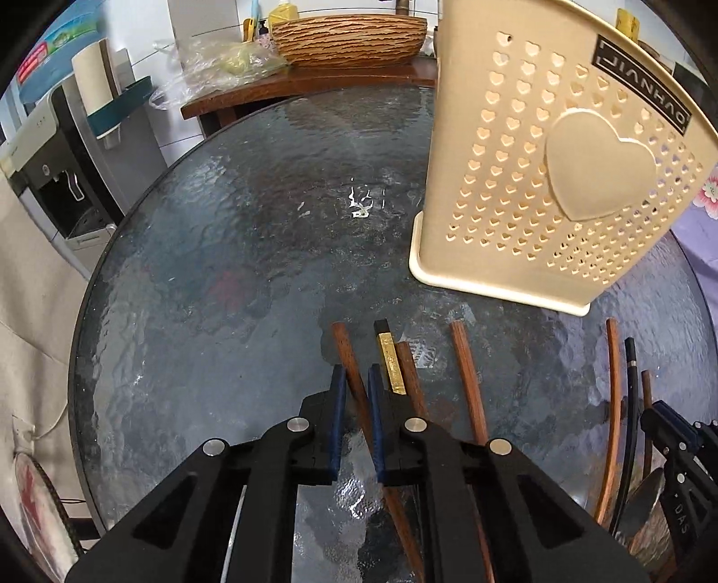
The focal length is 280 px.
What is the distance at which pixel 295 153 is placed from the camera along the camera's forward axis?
9.57 inches

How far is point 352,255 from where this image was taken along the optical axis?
171 mm

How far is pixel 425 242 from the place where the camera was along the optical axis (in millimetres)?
137

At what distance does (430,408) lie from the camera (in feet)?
0.402

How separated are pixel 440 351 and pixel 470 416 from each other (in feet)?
0.124

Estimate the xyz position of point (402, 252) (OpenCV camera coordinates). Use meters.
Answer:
(0.028, -0.031, 0.171)

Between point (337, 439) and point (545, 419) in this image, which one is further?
point (545, 419)

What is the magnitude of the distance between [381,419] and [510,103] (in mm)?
110

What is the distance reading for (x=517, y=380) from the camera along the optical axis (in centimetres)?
12.7

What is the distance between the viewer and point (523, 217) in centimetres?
10.0

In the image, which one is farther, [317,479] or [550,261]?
[550,261]

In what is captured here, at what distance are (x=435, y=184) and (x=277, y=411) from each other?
0.414 ft

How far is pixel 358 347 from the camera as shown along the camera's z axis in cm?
14.0

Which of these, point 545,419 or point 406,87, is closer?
point 545,419

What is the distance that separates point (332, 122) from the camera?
0.283m

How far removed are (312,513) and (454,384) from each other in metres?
0.094

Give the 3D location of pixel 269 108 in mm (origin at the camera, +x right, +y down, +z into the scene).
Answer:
(-137, -294, 328)
